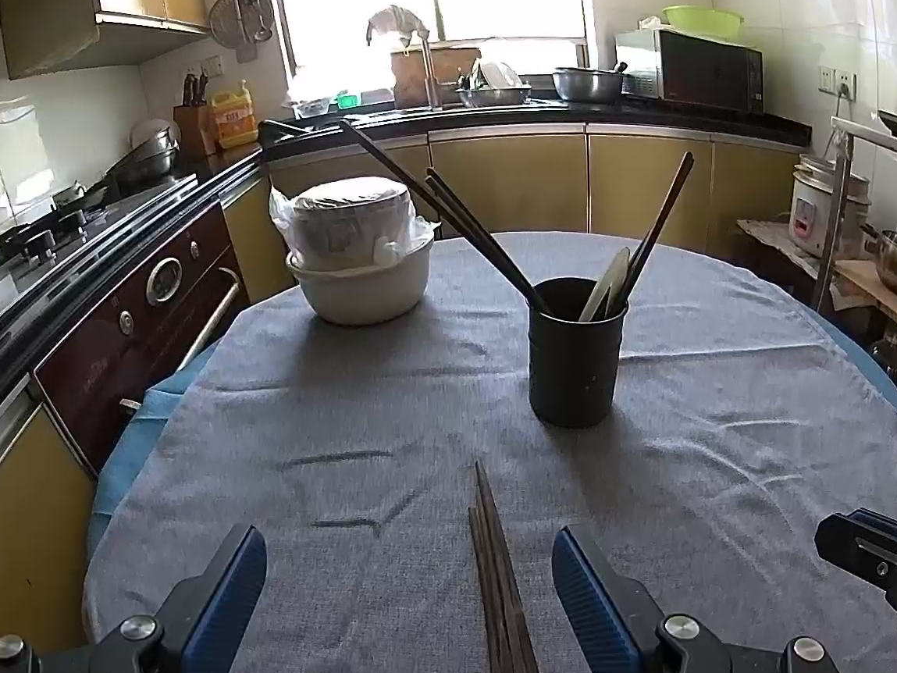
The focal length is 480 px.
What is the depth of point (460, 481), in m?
0.360
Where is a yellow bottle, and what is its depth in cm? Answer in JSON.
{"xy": [234, 119], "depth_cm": 140.6}
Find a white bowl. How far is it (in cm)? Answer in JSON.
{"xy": [364, 295], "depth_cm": 52.9}
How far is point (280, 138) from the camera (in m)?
1.187
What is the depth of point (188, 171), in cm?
121.9
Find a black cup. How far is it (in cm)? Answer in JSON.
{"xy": [572, 366], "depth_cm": 35.0}
